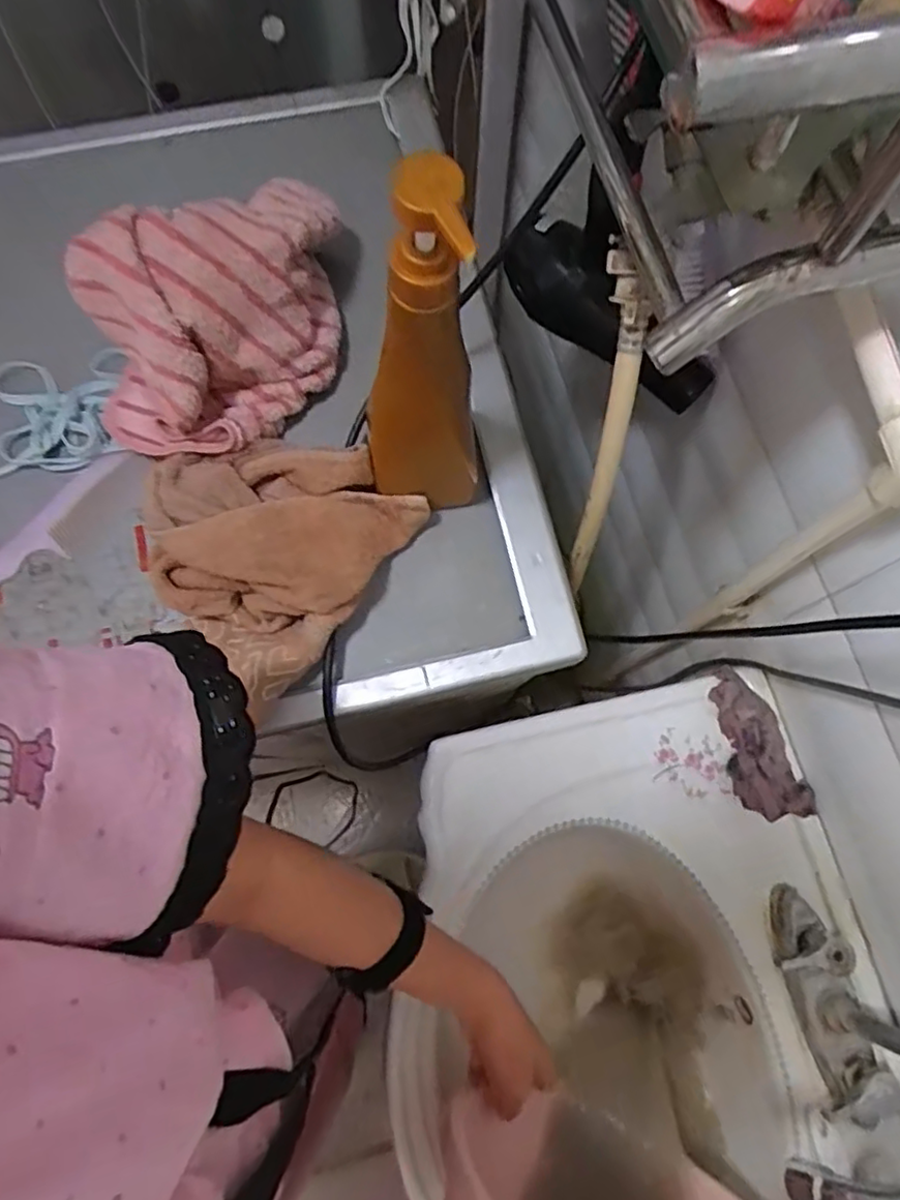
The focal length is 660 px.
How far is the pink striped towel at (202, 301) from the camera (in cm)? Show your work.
Edge pixels: (76, 303), (338, 303)
Physical size ~ 20.2 cm
Size in pixels = 338 - 76 = 262 px
Distance = focal length * physical size / size in pixels = 660 * 20.2 / 262 = 50.9 cm
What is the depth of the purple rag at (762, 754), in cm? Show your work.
Edge pixels: (715, 670), (785, 817)
Physical size ~ 15.5 cm
Size in pixels = sqrt((785 - 715)**2 + (817 - 670)**2) = 163 px
Distance = focal length * physical size / size in pixels = 660 * 15.5 / 163 = 62.8 cm
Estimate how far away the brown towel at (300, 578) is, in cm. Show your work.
Edge pixels: (362, 445), (197, 631)
Physical size ~ 19.1 cm
Size in pixels = sqrt((362 - 197)**2 + (631 - 445)**2) = 249 px
Distance = focal length * physical size / size in pixels = 660 * 19.1 / 249 = 50.6 cm
